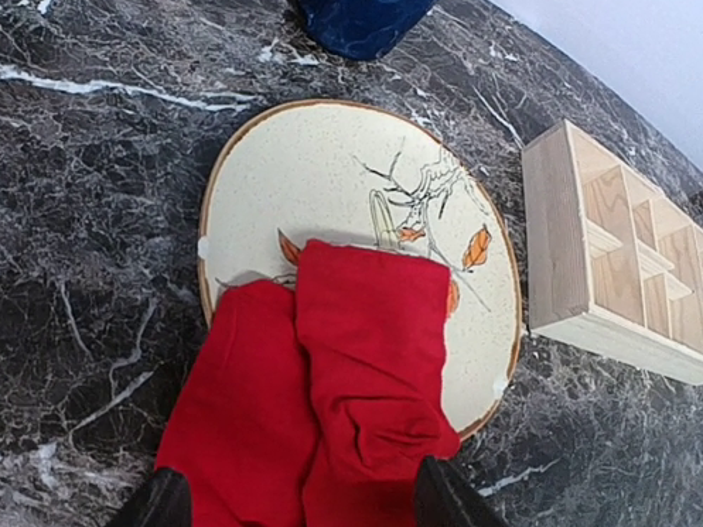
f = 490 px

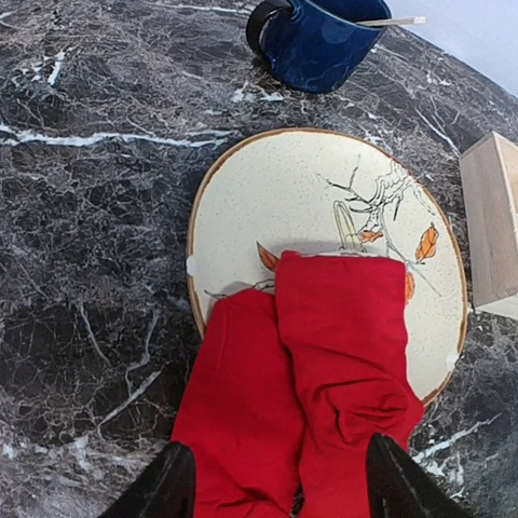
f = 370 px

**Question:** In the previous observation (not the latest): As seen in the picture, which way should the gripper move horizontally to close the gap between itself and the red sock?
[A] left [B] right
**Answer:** [A] left

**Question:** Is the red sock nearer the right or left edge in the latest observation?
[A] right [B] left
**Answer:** [A] right

